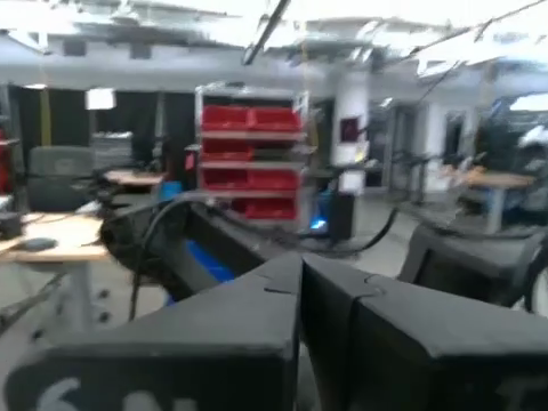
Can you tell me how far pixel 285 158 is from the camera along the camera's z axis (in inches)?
146.06

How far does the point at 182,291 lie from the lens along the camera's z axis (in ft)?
1.310

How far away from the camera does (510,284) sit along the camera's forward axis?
251 mm

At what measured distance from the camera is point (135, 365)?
0.139ft
